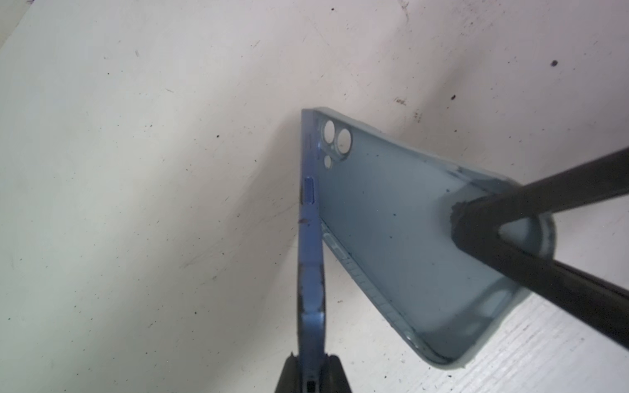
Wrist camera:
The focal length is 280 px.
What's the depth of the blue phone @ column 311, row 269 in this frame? That's 79 mm.
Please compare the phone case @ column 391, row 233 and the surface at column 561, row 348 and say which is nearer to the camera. The phone case @ column 391, row 233 is the nearer one.
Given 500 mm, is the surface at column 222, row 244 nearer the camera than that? yes
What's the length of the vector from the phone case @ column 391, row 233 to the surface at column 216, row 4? Roughly 276 mm.
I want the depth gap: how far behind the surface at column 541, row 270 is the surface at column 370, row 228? The surface at column 370, row 228 is farther by 46 mm.
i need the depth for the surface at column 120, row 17 It's roughly 315 mm from the lens.
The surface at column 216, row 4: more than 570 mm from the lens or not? no
